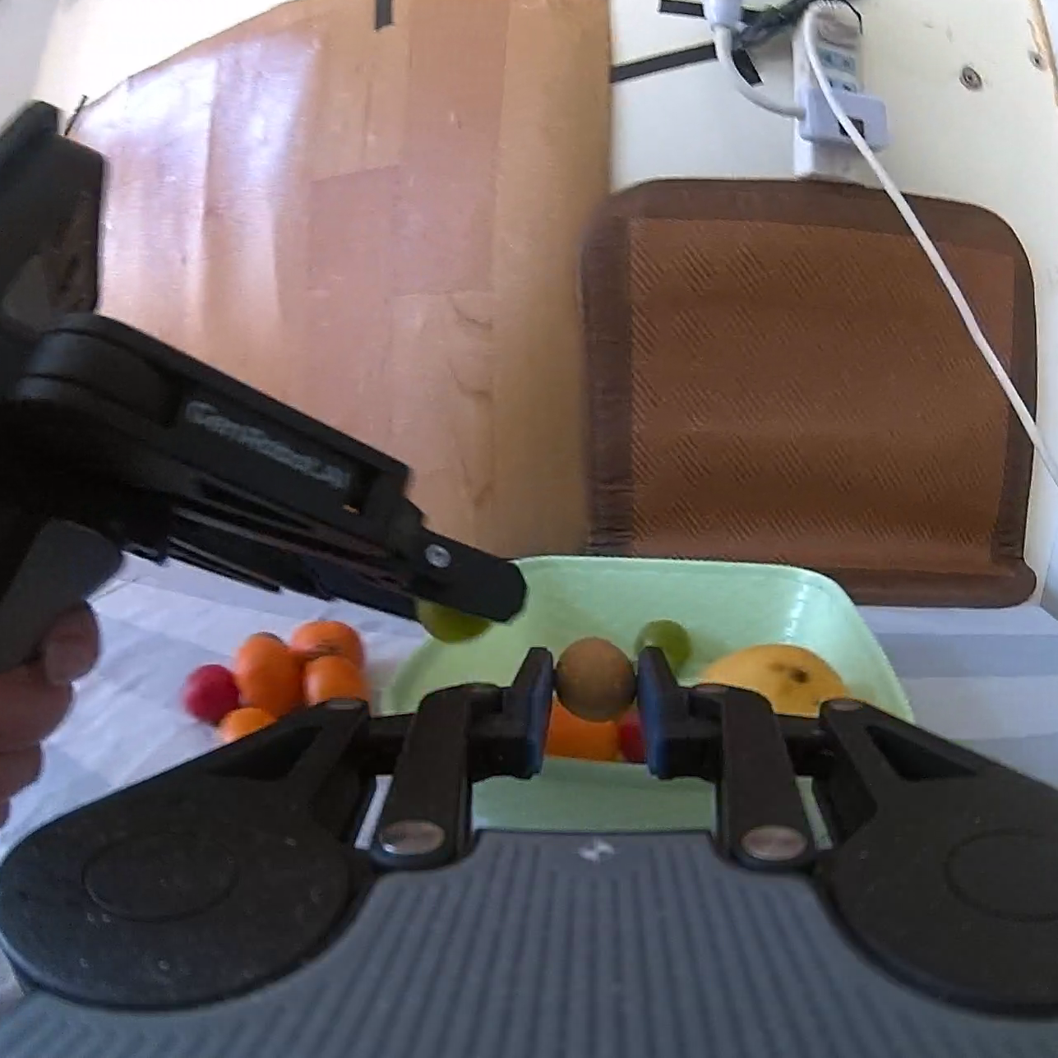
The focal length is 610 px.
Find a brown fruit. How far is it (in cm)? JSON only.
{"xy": [594, 673], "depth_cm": 12.7}
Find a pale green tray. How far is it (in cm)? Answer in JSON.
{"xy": [731, 607], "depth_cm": 29.6}
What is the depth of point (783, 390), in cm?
43.1
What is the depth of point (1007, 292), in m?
0.381
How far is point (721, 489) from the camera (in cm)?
46.1
